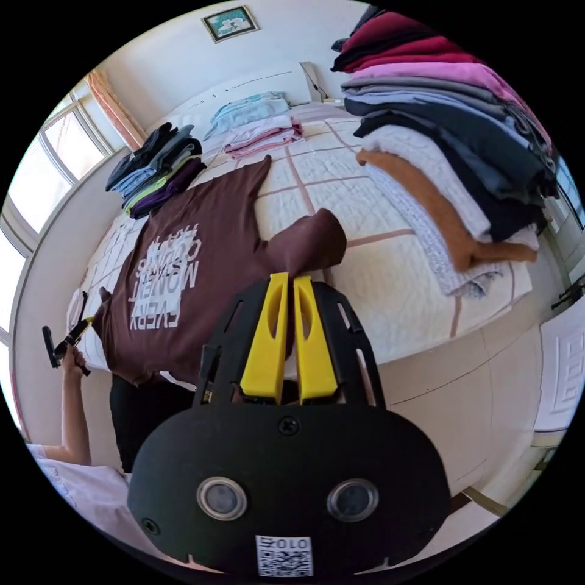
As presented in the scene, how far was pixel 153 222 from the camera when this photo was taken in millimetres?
429

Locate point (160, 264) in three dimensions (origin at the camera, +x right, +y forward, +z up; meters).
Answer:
(-0.303, 0.316, 0.079)

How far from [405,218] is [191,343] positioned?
1.303 feet

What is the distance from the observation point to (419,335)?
0.195m

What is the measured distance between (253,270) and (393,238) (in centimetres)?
21.6

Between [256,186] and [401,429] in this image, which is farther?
[256,186]

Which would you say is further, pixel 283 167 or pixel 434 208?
pixel 283 167

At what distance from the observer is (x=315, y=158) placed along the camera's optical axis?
362 mm

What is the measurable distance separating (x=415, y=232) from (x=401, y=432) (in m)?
0.264

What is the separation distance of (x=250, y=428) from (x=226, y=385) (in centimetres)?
2.2

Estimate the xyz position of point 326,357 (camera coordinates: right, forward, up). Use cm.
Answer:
(1.4, 7.1, -2.5)

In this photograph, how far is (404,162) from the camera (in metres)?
0.169

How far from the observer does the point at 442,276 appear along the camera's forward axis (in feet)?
0.564

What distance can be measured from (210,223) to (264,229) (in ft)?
0.478

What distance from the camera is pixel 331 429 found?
0.143 feet

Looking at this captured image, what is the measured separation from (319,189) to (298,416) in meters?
0.365

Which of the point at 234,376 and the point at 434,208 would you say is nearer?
the point at 234,376

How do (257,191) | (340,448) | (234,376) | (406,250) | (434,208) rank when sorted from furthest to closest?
(257,191) → (406,250) → (434,208) → (234,376) → (340,448)

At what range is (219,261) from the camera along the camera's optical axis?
0.900 feet

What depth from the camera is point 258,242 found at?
0.891 ft

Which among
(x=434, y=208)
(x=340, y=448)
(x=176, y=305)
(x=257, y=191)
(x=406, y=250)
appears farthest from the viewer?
(x=257, y=191)

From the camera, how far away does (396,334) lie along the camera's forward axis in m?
0.197

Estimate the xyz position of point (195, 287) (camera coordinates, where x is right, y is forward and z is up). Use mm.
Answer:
(-168, 266, 20)
